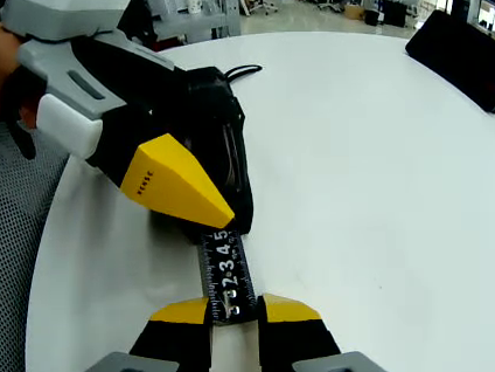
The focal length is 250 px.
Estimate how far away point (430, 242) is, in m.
0.126
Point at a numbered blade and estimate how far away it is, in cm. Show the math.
Location: (225, 269)
Edges: (202, 283), (249, 272)
Size in the image = √((249 − 202)² + (283 − 272)²) = 48 px
Actual size ≈ 2.4 cm
Distance from the camera = focal length × actual size ÷ size in the image = 250 × 2.4 ÷ 48 = 12.5 cm
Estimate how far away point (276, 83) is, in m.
0.281
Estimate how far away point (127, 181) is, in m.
0.103
